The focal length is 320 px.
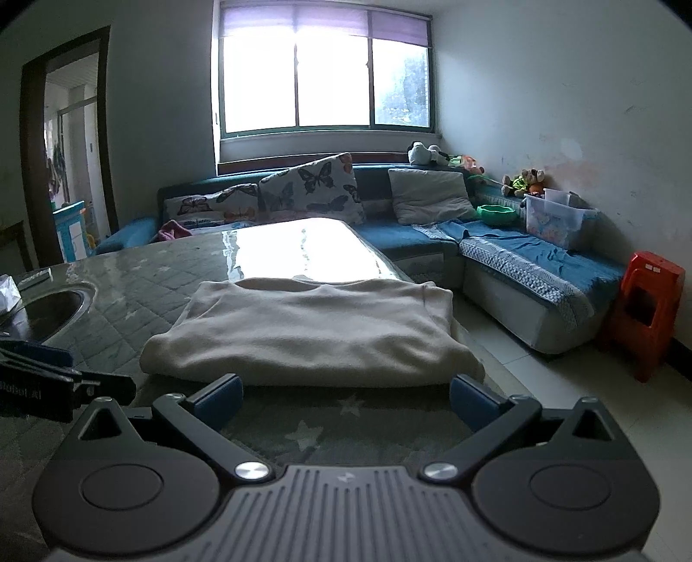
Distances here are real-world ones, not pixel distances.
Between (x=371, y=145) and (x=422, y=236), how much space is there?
138.0cm

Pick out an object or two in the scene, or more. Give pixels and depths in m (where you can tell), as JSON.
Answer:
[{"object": "blue corner sofa", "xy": [498, 255], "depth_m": 1.403}, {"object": "red plastic stool", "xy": [645, 311]}]

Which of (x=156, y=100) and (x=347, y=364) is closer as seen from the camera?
(x=347, y=364)

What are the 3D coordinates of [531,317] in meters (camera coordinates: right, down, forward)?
(0.798, 0.068, 1.229)

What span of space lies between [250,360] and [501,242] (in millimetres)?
1625

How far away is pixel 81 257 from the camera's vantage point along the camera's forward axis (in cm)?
242.8

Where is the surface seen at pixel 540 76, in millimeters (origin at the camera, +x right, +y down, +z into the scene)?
(1243, -1446, 1404)

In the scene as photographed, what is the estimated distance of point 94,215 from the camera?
2.93m

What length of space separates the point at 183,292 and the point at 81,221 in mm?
3289

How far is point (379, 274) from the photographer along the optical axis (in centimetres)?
42.2

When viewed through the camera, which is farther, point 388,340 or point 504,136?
point 504,136

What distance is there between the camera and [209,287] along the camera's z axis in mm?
333

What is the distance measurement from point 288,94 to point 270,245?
2.44 meters

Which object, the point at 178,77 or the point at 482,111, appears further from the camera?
the point at 482,111

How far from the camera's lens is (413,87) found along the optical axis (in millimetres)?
2506

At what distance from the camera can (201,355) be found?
9.33 inches

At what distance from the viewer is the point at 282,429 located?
0.644 ft

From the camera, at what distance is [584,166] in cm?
136.3
